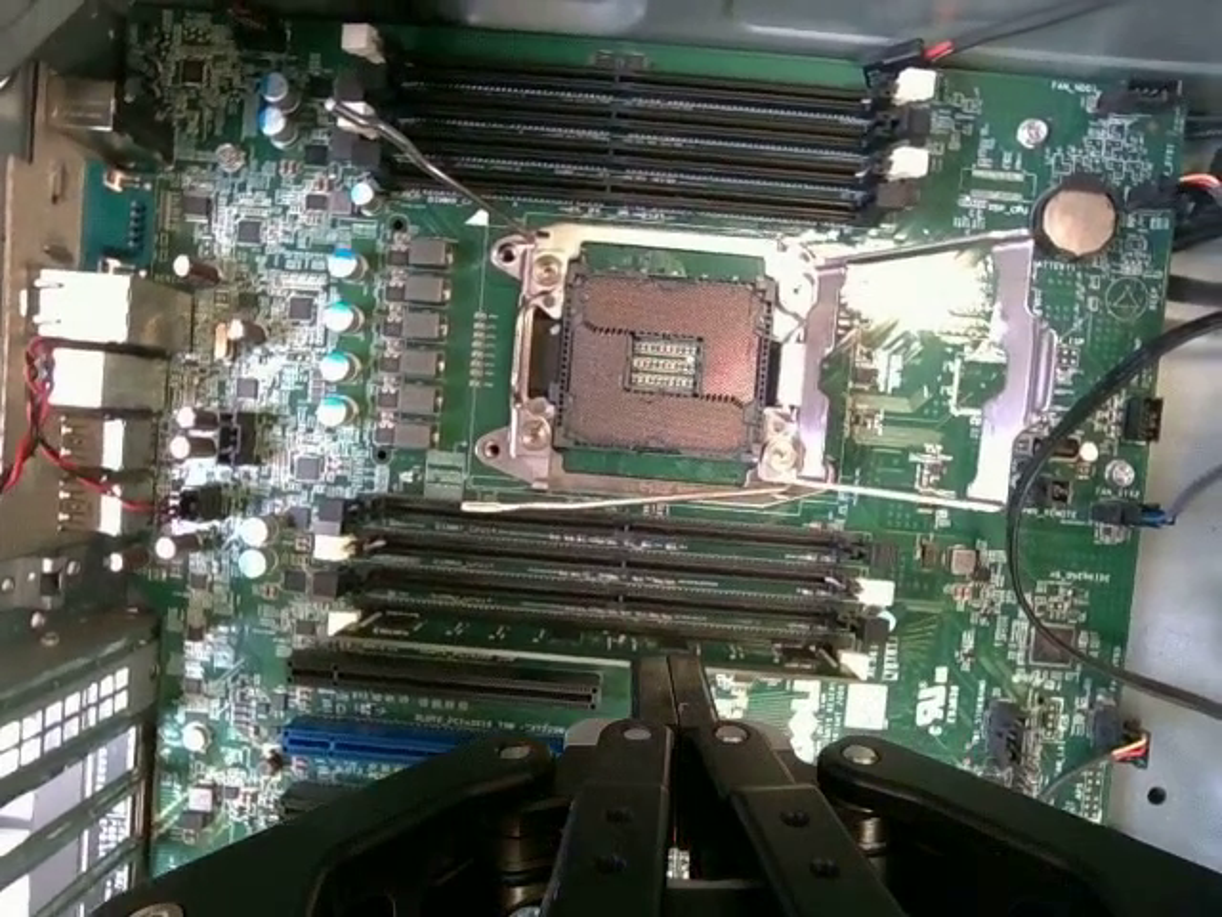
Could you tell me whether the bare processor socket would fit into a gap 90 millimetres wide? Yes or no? yes
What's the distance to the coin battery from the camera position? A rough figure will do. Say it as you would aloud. two hundred eight millimetres
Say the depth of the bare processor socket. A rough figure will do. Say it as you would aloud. two hundred fifteen millimetres
